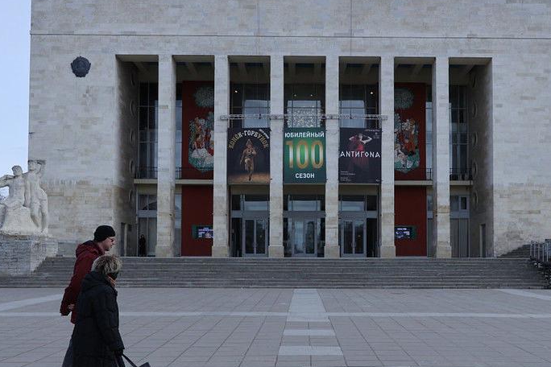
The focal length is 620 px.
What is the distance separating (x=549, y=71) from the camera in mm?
36722

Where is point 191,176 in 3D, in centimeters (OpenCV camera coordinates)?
(-528, -39, 4013)

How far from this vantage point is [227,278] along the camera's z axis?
970 inches

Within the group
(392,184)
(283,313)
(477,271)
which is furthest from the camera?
(392,184)

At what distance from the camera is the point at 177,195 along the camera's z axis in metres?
40.1

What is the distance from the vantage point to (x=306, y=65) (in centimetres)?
4024

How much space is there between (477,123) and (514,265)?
16.2 metres

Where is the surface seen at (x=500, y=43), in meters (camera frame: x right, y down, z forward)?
(13.42, -8.35, 37.05)

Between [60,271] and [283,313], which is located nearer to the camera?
[283,313]

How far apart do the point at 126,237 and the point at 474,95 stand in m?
24.2

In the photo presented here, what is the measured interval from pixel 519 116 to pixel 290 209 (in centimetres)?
1503

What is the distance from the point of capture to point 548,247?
89.4 feet

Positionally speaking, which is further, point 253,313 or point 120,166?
point 120,166

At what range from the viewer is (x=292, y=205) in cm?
4018

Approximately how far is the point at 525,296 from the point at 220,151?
22.0 metres

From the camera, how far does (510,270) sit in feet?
82.5

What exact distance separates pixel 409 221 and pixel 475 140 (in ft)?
22.7

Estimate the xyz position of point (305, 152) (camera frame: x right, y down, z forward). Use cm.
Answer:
(179, -177, 3642)

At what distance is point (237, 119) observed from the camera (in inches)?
1596

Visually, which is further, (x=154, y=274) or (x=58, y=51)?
(x=58, y=51)

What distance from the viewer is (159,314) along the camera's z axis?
45.5 ft

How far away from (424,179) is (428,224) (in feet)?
9.52

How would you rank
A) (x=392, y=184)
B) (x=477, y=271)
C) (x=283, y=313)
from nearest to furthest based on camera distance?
(x=283, y=313) < (x=477, y=271) < (x=392, y=184)
